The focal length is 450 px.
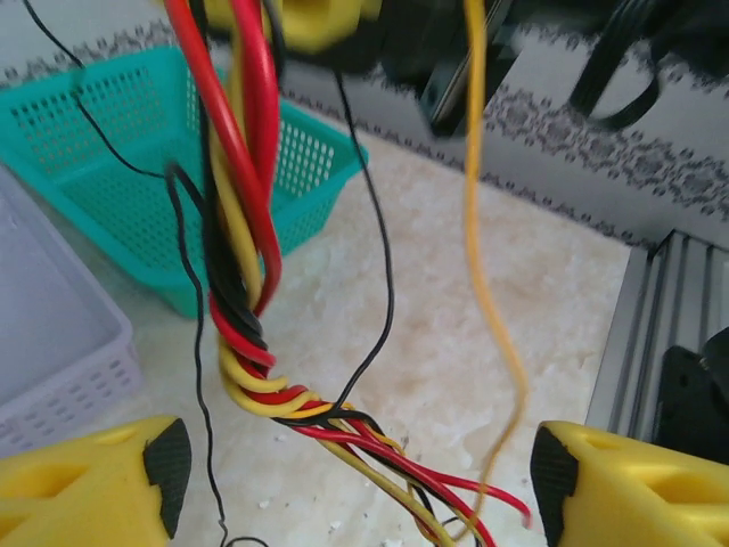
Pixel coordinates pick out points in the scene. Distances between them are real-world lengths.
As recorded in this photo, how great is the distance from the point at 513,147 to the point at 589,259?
20.6 centimetres

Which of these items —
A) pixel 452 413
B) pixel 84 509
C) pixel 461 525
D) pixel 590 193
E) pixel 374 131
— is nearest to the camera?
pixel 84 509

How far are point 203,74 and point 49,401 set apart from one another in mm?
322

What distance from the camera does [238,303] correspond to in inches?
3.36

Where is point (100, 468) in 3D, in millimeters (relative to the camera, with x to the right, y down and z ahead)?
(-40, 30, 69)

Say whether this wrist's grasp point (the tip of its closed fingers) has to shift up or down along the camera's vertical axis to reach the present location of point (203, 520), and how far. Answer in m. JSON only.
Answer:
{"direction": "down", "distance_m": 0.140}

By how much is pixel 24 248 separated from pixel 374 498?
42.7 centimetres

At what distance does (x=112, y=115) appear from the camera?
0.554m

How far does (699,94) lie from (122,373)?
0.649 m

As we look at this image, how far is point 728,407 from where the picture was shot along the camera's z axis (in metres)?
0.353

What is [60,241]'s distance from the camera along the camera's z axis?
36.9cm

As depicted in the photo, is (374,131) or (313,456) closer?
(313,456)

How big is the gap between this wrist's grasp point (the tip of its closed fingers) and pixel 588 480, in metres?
0.043

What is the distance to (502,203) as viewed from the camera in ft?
1.973

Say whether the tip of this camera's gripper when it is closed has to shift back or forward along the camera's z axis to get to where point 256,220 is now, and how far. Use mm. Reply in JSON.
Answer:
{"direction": "back", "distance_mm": 20}

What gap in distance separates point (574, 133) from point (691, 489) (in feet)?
2.022

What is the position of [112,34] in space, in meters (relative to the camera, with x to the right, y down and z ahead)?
(-0.324, -0.321, 0.586)

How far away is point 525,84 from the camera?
589 mm

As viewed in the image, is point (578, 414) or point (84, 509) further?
point (578, 414)

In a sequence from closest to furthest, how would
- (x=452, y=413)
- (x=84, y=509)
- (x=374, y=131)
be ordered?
(x=84, y=509) → (x=452, y=413) → (x=374, y=131)

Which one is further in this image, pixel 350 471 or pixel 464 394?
pixel 464 394

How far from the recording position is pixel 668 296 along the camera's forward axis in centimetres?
51.7

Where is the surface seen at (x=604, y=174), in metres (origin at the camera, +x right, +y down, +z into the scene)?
(0.336, -0.139, 0.604)

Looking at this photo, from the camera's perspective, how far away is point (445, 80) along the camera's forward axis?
0.392ft

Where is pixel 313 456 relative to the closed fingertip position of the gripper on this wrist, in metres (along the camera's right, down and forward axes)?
(-0.035, 0.109, 0.264)

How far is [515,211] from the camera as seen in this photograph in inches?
23.33

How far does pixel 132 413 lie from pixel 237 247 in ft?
1.149
